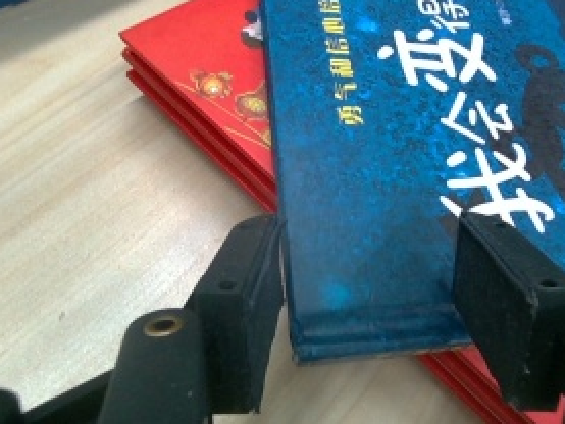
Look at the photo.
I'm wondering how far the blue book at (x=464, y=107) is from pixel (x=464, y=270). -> 6.4 cm.
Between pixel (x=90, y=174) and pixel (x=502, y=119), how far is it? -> 13.4 cm.
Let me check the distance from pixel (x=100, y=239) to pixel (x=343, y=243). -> 8.3 cm.
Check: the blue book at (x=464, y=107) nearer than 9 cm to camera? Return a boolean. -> False
